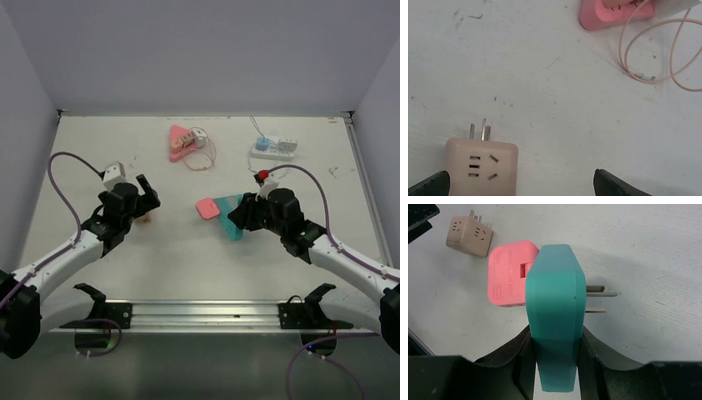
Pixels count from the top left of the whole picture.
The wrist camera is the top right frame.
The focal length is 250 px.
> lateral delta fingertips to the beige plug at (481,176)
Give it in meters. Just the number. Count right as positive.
-0.032
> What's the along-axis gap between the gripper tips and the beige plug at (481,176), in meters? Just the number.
0.017
